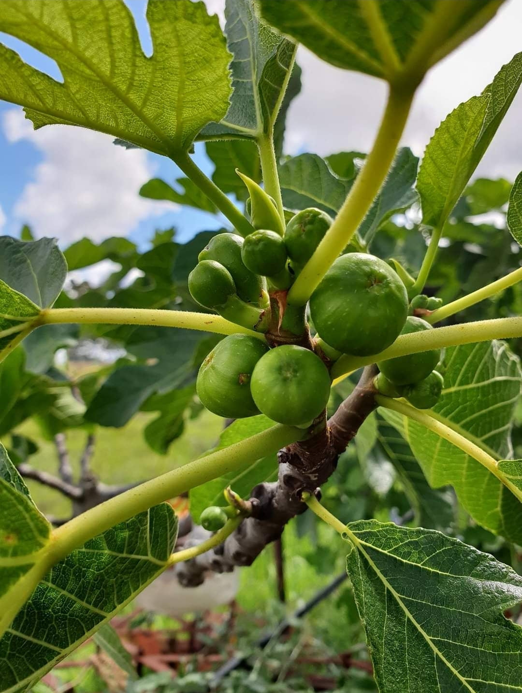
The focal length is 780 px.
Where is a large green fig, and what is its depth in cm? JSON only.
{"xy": [359, 305], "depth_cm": 29.8}
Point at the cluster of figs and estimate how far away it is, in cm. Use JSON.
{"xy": [334, 315], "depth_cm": 30.1}
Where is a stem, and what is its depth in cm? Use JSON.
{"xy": [168, 487], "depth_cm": 30.4}
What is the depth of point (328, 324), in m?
0.302
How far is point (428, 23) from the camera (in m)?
0.242
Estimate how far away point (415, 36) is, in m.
0.244
